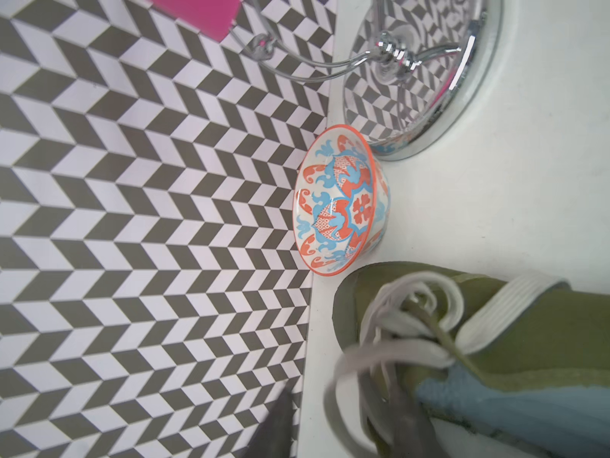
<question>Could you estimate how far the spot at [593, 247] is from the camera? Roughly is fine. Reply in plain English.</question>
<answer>The camera is separated from the spot at [593, 247] by 0.12m.</answer>
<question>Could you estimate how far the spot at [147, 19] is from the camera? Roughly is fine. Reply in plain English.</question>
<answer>The camera is separated from the spot at [147, 19] by 0.26m.</answer>
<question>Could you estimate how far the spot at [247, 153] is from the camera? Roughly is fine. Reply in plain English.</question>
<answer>The camera is separated from the spot at [247, 153] by 0.31m.</answer>
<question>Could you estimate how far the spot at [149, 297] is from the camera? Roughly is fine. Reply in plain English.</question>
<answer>The camera is separated from the spot at [149, 297] by 0.27m.</answer>
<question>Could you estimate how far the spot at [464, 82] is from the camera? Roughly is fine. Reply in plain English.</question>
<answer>The camera is separated from the spot at [464, 82] by 0.17m.</answer>
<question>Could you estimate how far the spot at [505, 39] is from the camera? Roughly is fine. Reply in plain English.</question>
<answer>The camera is separated from the spot at [505, 39] by 0.16m.</answer>
